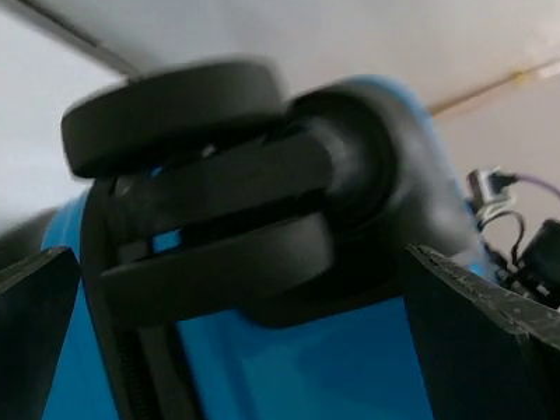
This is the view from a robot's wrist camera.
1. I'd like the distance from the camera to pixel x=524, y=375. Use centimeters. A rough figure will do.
8 centimeters
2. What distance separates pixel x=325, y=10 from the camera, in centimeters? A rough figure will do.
52 centimeters
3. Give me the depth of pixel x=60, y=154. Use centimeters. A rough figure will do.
36 centimeters
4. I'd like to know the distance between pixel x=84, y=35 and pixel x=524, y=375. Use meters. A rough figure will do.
0.45 meters
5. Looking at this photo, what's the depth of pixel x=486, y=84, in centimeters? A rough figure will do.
85 centimeters
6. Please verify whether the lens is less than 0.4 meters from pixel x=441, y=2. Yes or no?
no
